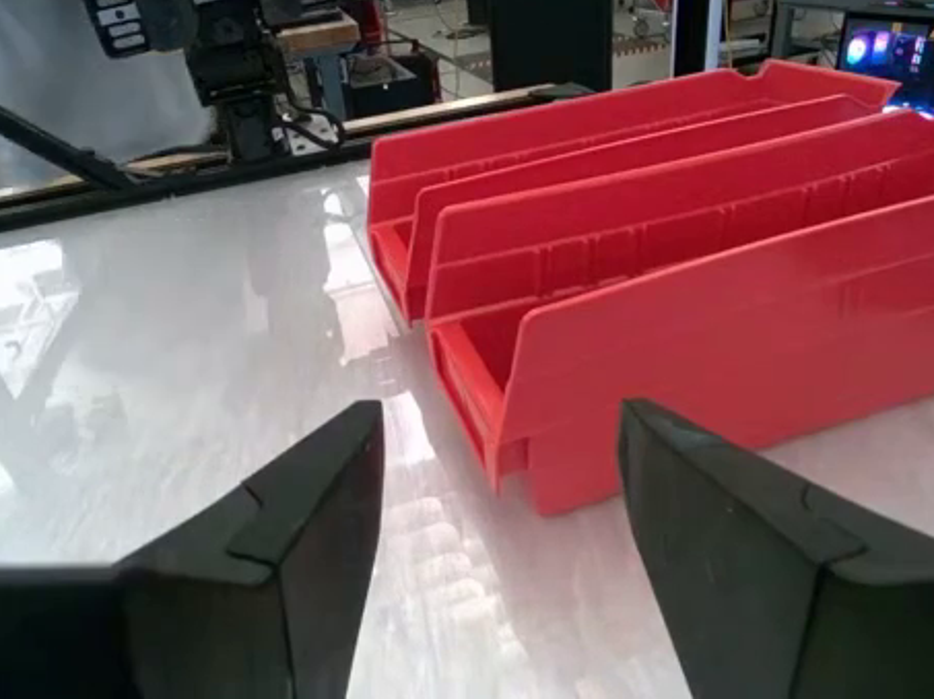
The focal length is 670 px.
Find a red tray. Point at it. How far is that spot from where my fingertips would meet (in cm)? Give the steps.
Where the fingertips would meet: at (504, 438), depth ≈ 10.9 cm
Red tray: at (778, 285), depth ≈ 23.6 cm
Forward = object depth - fingertip depth = 23.6 - 10.9 = 12.7 cm
Right of the fingertips ≈ 11.0 cm
Down from the fingertips ≈ -3.2 cm
Total distance = sqrt(forward^2 + right^2 + down^2) = sqrt(12.7^2 + 11.0^2 + (-3.2)^2) = 17.1 cm
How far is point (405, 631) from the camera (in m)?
0.223
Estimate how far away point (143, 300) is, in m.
0.452
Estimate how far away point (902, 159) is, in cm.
34.3
